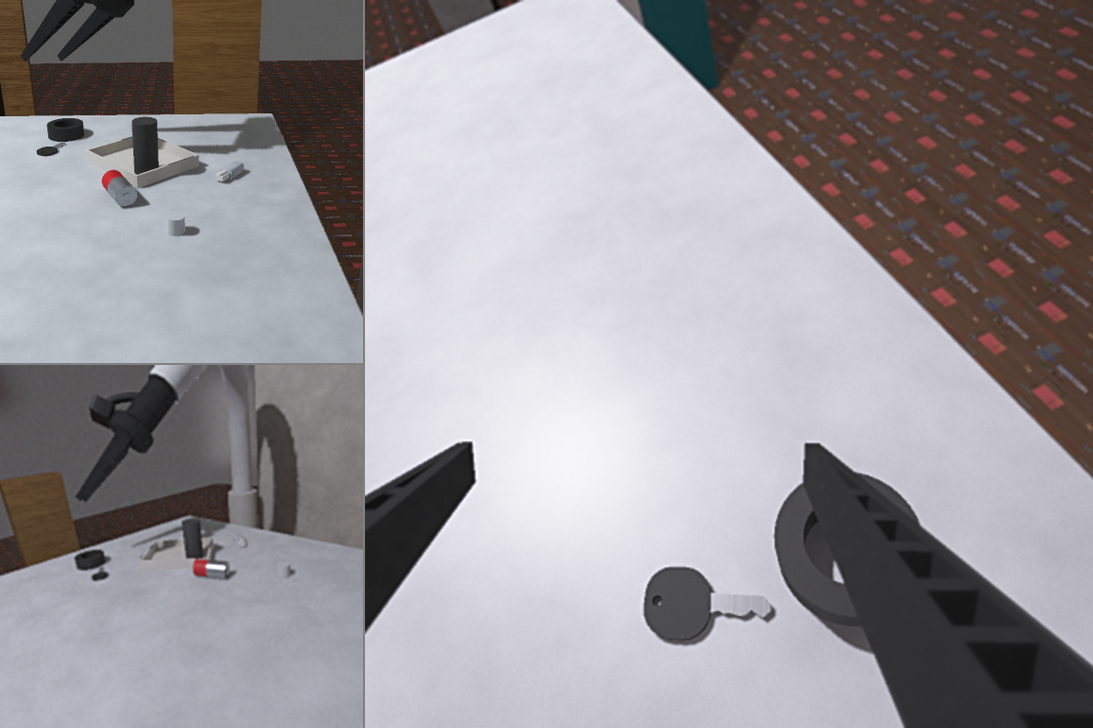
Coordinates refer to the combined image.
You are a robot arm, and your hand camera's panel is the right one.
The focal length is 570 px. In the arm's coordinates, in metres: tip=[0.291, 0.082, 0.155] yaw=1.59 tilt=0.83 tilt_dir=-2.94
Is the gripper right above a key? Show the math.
Key: at (692, 604)
Where the gripper would land if lowered straight down: (721, 591)
Offset right in the picture ≈ -0.012 m
Offset up in the picture ≈ -0.006 m
Picture right, in the arm's axes = (cos(yaw), sin(yaw)) = (cos(1.59), sin(1.59)) = (-0.019, 1.000)
Picture up, in the arm's axes = (-sin(yaw), cos(yaw)) = (-1.000, -0.019)
Move = offset right · picture right + offset up · picture up = -0.012 · (-0.019, 1.000) + (-0.006) · (-1.000, -0.019) = (0.006, -0.012) m
Target = tip + move = (0.291, 0.082) + (0.006, -0.012) = (0.297, 0.070) m
Length of the move = √(0.006² + (-0.012)²) = 0.013 m
Lined up (within 0.02 m)? 0.013 < 0.02, so yes
